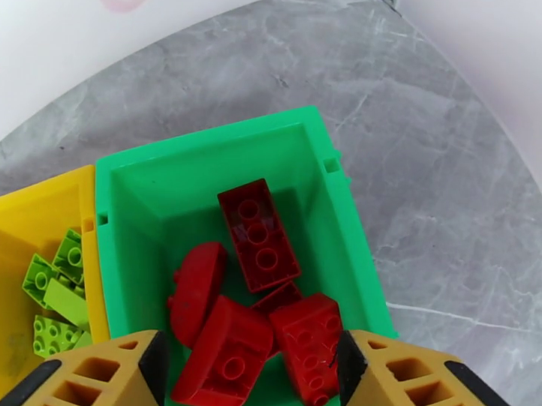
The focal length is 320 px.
In the tool frame, the up-or-down offset from the tool line to the green container at (x=157, y=190) is 3 mm up.
The gripper's remaining advance to be level with the green container at (x=157, y=190) is 101 mm.
Centering the tool tip on the long red lego at (x=265, y=253) calls for a sideways translation of 7 mm to the right.
The separation between the fingertips and the yellow bin at (x=28, y=221) measures 174 mm.
The approach depth from the fingertips to the long red lego at (x=265, y=253) is about 88 mm.
Relative to my fingers, the green container at (x=157, y=190) is on my left.
